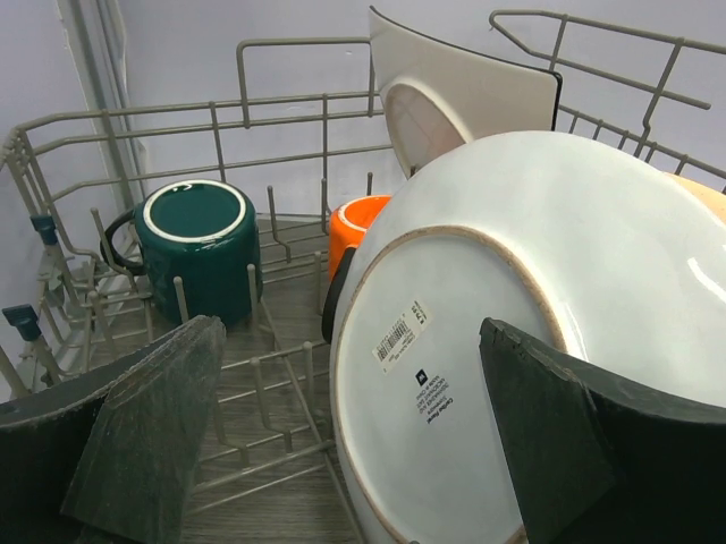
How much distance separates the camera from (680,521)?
2.47 inches

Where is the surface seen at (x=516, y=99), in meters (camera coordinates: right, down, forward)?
(0.076, -0.088, 0.221)

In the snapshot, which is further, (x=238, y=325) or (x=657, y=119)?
(x=657, y=119)

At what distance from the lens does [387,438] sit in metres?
0.182

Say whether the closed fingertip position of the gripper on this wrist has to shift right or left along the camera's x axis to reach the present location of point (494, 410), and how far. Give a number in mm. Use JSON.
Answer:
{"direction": "right", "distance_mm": 45}

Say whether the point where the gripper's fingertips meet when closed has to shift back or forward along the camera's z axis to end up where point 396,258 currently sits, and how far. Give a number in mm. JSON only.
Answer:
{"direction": "forward", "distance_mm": 42}

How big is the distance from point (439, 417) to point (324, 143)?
1.184 feet

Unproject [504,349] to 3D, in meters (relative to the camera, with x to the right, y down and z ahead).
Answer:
(0.041, 0.022, 0.130)

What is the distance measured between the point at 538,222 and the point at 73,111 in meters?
0.426

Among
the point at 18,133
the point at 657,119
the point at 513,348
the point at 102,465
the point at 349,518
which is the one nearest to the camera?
the point at 102,465

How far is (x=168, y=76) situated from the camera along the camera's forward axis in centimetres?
46.7

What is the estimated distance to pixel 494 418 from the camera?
14.5 cm

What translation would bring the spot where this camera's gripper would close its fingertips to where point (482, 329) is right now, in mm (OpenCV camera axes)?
(44, 0, 2)

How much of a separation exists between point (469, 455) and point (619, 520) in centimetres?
8.0

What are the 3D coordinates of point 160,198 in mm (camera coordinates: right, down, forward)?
(-144, -53, 314)

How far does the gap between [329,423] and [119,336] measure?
0.174 metres

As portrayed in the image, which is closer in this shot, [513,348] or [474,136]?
[513,348]

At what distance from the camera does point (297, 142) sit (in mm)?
510

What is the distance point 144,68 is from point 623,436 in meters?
0.536

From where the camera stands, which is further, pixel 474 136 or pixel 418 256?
pixel 474 136

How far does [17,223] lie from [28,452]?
33.7cm

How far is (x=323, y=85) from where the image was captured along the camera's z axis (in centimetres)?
47.2

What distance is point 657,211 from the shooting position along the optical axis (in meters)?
0.124

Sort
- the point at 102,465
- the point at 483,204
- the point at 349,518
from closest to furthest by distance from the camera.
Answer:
the point at 102,465 → the point at 483,204 → the point at 349,518

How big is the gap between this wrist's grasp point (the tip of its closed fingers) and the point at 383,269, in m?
0.053

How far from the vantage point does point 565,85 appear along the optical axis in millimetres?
468

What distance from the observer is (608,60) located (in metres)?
0.453
